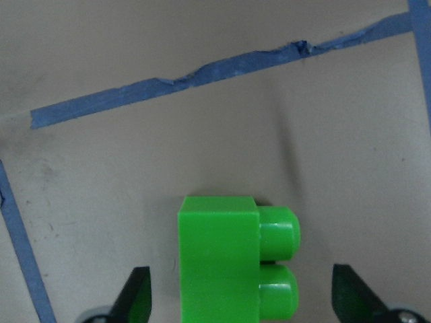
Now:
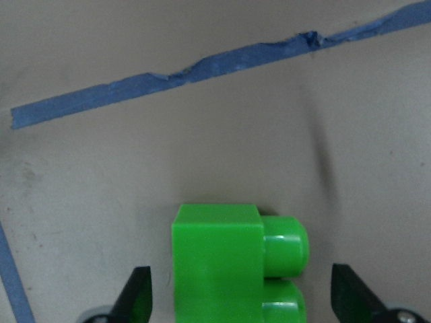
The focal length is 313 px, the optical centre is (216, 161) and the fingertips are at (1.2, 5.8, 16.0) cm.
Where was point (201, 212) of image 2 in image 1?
[204, 203]
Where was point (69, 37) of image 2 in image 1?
[84, 46]
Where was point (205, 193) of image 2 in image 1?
[206, 186]
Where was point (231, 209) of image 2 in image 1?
[231, 200]
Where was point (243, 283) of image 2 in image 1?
[242, 265]
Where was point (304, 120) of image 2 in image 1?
[295, 120]
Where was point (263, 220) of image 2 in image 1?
[259, 209]
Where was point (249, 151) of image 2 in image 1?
[246, 148]
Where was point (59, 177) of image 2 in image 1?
[74, 173]
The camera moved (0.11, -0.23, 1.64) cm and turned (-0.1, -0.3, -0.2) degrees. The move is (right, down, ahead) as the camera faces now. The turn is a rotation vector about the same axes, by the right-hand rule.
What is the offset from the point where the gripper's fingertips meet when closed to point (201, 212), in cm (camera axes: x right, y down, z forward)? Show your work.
In image 1: (204, 203)
Lens distortion: small
Without the rotation = (204, 203) rotated by (0.1, 0.3, 0.2) degrees = (205, 202)
Shift in y = 202 - 212 = -10 px
Pixels from centre = 202 - 161 = 41 px
Depth = (focal length × move down - pixels from centre × move ahead) / shift = (313 × (-0.23) - 41 × 1.64) / (-10) = (-71.99 - 67.24) / (-10) = -139.23 / (-10) = 13.9 cm
Right of the camera = (x - centre x) × depth / focal length = (201 - 216) × 13.9 / 313 = -0.7 cm
Down from the camera = (y - centre y) × depth / focal length = (212 - 161) × 13.9 / 313 = 2.3 cm
Offset = (right, down, depth) - fingertips = (-0.7, 2.3, 13.9) - (1.2, 5.8, 16.0) = (-1.9, -3.5, -2.1) cm
Between the fingers? no
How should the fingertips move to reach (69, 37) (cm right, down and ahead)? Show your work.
In image 1: (84, 46)
Lens distortion: small
Without the rotation = (84, 46) rotated by (0.1, 0.3, 0.2) degrees = (86, 45)
Shift in x = 86 - 69 = 17 px
Pixels from centre = 86 - 216 = -130 px
Depth = (focal length × move right - pixels from centre × move ahead) / shift = (313 × 0.11 - (-130) × 1.64) / 17 = (34.43 - (-213.2)) / 17 = 247.63 / 17 = 14.6 cm
Right of the camera = (x - centre x) × depth / focal length = (69 - 216) × 14.6 / 313 = -6.9 cm
Down from the camera = (y - centre y) × depth / focal length = (37 - 161) × 14.6 / 313 = -5.8 cm
Offset = (right, down, depth) - fingertips = (-6.9, -5.8, 14.6) - (1.2, 5.8, 16.0) = (-8.1, -11.6, -1.4) cm
Between the fingers? no
